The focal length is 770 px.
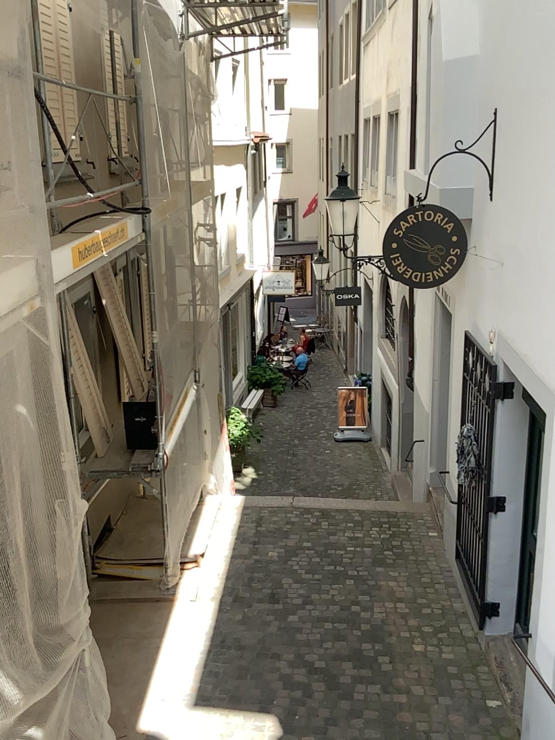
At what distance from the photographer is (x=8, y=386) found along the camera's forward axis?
2950mm

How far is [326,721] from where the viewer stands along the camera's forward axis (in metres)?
4.83

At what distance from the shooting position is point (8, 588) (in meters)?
2.92

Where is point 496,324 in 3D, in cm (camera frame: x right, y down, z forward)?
(140, -29, 489)

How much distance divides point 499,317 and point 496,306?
99 millimetres

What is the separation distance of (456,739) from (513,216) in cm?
316

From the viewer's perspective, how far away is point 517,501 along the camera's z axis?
4557 millimetres

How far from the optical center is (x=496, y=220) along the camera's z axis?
485 cm

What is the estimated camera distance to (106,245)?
15.4ft

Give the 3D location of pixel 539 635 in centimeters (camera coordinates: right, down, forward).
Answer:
(143, 145, 417)

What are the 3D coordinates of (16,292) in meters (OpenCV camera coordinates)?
(-1.01, -0.30, 3.00)

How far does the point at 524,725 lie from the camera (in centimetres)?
434

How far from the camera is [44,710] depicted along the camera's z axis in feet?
10.9

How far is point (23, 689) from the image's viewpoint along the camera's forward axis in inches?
119
